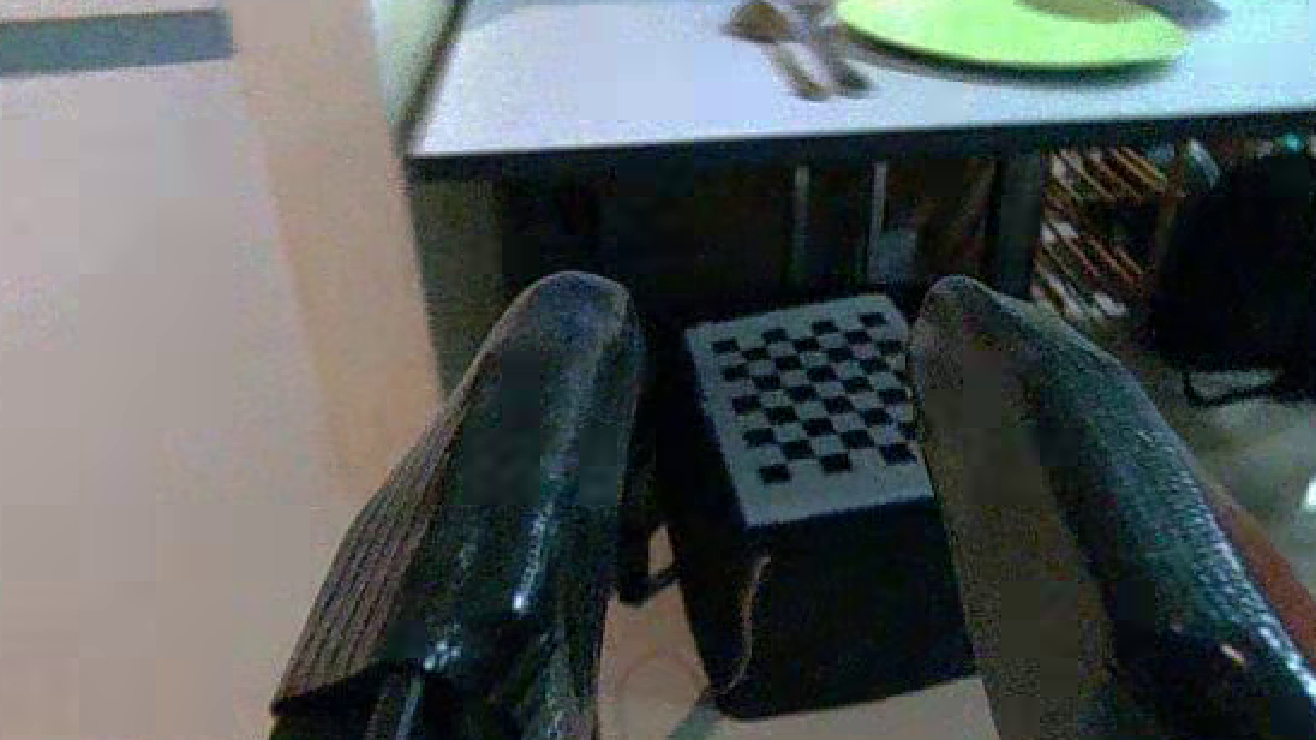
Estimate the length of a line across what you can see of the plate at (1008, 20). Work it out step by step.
Real span ≈ 23.4 cm
Edges: (838, 11), (1181, 30)
Span in pixels = √((1181 − 838)² + (30 − 11)²) = 344 px
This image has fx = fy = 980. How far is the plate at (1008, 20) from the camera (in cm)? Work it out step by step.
Depth = focal length × real span ÷ span in pixels = 980 × 23.4 ÷ 344 = 66.7 cm
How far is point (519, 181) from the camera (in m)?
0.576
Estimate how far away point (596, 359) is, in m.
0.081
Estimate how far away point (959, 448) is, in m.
0.092
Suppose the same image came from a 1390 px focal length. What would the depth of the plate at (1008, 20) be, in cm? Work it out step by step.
Depth = focal length × real span ÷ span in pixels = 1390 × 23.4 ÷ 344 = 94.6 cm
